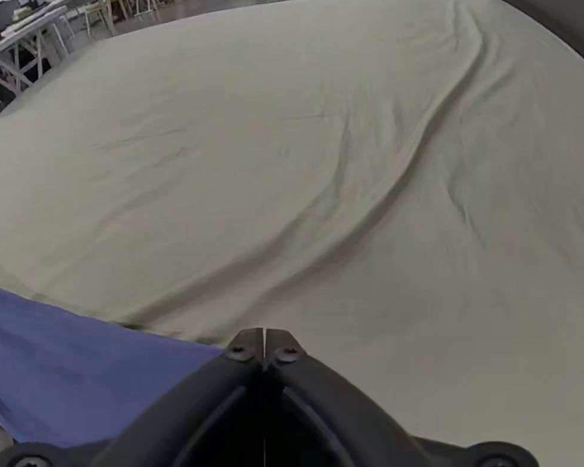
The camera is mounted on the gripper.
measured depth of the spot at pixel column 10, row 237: 47.1 centimetres
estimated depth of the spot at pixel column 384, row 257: 35.9 centimetres
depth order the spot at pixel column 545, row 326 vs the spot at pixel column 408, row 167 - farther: the spot at pixel column 408, row 167
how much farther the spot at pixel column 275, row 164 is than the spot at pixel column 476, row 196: 9.4 centimetres
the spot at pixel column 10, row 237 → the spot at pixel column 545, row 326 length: 79.0 centimetres
